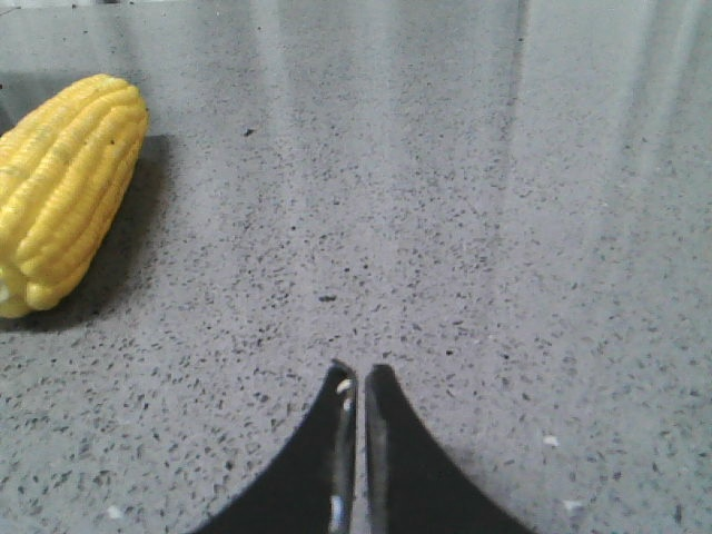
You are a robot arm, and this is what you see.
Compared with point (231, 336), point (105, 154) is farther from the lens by 0.044 m.
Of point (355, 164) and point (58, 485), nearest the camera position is point (58, 485).
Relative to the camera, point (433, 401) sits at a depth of 0.162 m.
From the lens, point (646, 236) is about 0.221 m away.
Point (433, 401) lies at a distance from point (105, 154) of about 0.170 m.
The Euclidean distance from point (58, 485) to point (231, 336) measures 0.064 m.
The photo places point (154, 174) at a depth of 0.285 m.
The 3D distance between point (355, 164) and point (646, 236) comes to 0.139 m.
